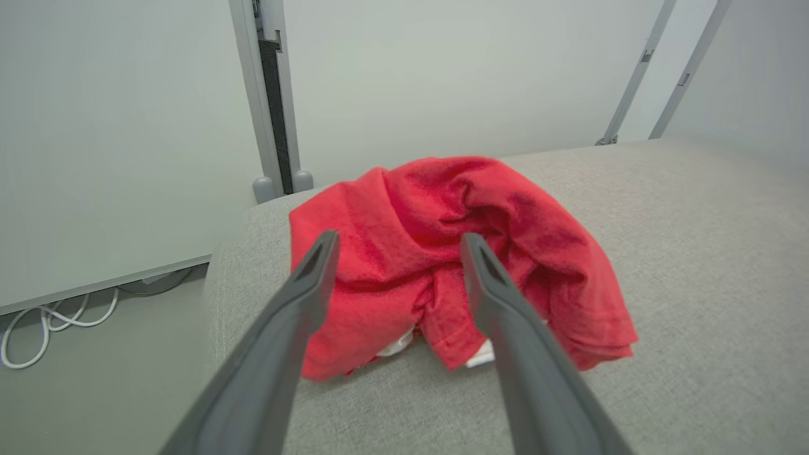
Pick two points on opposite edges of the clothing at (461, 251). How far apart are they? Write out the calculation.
Real span ≈ 11.6 cm
Edges: (457, 157), (466, 366)
Span in pixels = sqrt((466 - 457)^2 + (366 - 157)^2) = 209 px
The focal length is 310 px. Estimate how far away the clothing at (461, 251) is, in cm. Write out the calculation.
Distance from the camera = focal length * real span / span in pixels = 310 * 11.6 / 209 = 17.2 cm
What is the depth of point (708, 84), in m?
0.81
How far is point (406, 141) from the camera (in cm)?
71.9
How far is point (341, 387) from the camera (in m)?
0.19
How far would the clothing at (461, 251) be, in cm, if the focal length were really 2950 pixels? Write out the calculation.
Distance from the camera = focal length * real span / span in pixels = 2950 * 11.6 / 209 = 163.7 cm
